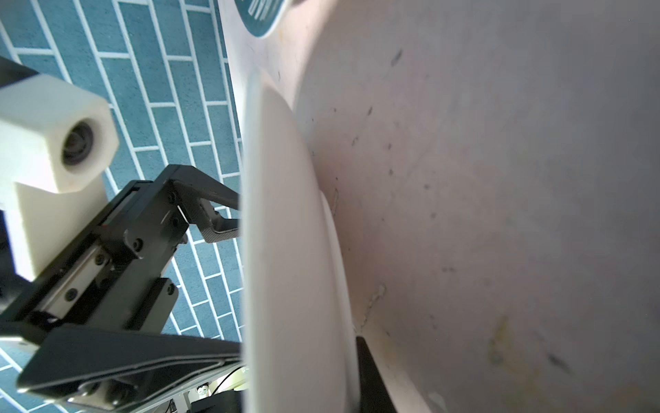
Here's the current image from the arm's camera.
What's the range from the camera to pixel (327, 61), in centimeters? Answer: 9.1cm.
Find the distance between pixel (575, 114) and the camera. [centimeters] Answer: 3.5cm.
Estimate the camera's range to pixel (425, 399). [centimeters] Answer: 8.1cm.
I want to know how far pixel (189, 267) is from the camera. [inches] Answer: 19.9in.
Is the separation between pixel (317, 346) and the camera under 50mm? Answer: No.
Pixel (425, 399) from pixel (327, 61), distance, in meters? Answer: 0.122m.
